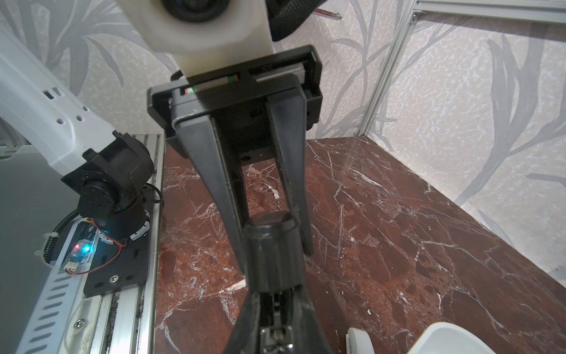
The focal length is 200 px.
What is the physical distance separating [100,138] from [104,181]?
4.9 cm

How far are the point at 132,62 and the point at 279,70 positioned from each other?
0.535 metres

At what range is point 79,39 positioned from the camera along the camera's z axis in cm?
41.2

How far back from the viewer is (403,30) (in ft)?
2.154

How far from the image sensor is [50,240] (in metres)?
0.297

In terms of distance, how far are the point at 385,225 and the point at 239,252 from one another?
0.434 meters

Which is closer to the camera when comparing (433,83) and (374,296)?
(374,296)

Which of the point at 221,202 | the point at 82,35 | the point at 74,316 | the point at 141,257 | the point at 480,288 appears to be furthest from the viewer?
the point at 82,35

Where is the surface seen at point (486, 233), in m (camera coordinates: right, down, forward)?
(0.474, 0.123, 0.496)

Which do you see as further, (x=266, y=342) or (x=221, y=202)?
(x=221, y=202)

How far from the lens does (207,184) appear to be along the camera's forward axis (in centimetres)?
10.1

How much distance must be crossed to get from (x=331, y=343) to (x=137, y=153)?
0.358 m

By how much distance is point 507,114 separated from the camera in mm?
494

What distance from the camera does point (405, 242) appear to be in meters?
0.429

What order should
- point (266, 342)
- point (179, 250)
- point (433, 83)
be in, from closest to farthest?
point (266, 342)
point (179, 250)
point (433, 83)

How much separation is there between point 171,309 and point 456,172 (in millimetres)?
736

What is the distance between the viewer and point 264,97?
10.6 centimetres

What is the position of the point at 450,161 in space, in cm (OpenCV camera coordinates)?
(47.6, -4.2, 60.3)

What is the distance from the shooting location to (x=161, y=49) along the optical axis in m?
0.061

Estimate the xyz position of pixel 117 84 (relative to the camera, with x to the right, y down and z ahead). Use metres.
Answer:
(-0.404, -0.210, 0.478)

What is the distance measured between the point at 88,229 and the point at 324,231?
0.416 metres

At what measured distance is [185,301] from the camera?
0.275 meters

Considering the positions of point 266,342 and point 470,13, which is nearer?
point 266,342
